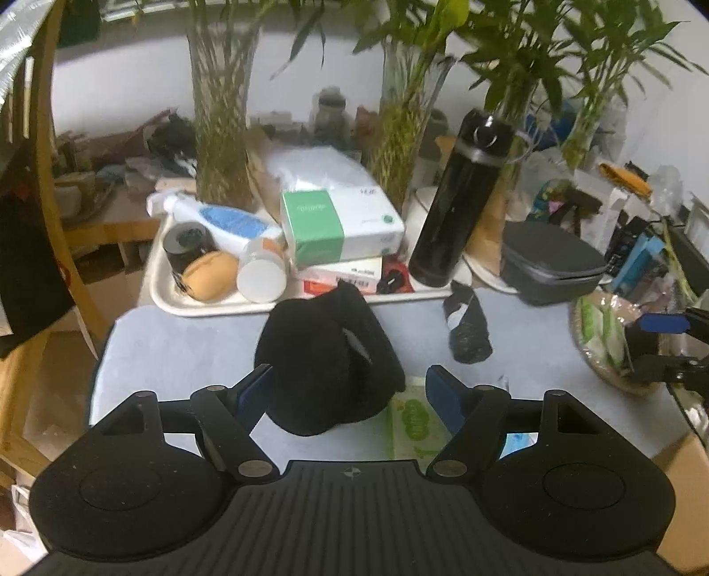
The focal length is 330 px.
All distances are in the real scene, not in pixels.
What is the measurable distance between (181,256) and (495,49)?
476mm

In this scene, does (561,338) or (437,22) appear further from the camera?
(561,338)

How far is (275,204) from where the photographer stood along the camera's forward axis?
40.1 cm

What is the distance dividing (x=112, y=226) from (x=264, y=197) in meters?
0.433

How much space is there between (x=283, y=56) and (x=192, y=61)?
22.16 inches

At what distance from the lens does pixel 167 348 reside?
30.4cm

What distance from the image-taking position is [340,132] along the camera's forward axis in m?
0.742

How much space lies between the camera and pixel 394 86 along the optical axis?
38.1 cm

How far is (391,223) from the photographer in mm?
376

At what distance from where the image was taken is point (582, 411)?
0.075 metres

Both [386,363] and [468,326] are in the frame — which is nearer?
[386,363]

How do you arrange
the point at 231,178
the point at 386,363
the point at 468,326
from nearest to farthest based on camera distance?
the point at 386,363 < the point at 468,326 < the point at 231,178

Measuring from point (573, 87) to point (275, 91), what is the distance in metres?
1.024

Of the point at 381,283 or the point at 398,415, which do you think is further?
the point at 381,283

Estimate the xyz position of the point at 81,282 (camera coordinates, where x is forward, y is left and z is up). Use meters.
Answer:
(0.490, 0.537, 0.026)

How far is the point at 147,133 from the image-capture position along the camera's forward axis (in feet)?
2.195

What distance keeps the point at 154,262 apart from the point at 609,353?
0.659m

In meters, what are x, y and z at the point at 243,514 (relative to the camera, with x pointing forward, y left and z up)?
(0.046, 0.019, -0.038)

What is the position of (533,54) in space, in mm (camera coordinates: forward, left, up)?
(358, -291, 384)

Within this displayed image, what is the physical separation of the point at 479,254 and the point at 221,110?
42.8 centimetres

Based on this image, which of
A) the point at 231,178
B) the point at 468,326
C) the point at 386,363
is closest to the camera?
the point at 386,363

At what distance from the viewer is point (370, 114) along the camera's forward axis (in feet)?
2.481

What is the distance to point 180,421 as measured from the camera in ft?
0.270
